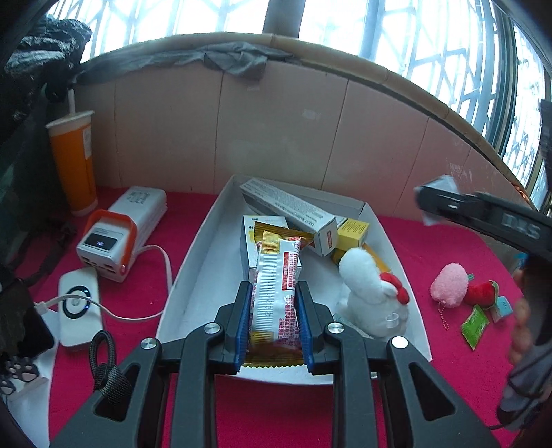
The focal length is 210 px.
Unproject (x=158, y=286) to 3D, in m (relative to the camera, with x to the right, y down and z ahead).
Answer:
(-0.128, 0.060, 0.204)

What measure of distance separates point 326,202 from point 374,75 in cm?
27.2

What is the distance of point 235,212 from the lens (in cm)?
33.7

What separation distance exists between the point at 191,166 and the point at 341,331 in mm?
347

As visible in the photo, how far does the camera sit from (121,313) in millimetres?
165

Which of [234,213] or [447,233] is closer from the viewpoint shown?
[234,213]

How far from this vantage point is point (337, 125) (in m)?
0.314

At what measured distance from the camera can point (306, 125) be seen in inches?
12.33

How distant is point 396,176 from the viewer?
1.243 feet

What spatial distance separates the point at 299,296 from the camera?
0.101 meters

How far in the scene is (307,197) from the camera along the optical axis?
373 millimetres

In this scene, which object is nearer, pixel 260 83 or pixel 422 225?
pixel 260 83

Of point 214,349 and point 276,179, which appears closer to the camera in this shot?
point 214,349

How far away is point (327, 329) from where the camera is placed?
0.075m

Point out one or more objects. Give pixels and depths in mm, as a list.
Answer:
- red bow (403, 295): 144 mm
- red cloth (431, 248): 364 mm
- orange handle (132, 236): 202 mm
- snack bar wrapper (276, 296): 102 mm
- white tray (197, 262): 223 mm

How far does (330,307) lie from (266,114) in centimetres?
29.0

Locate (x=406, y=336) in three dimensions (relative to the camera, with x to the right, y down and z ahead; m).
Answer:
(0.151, 0.118, 0.187)
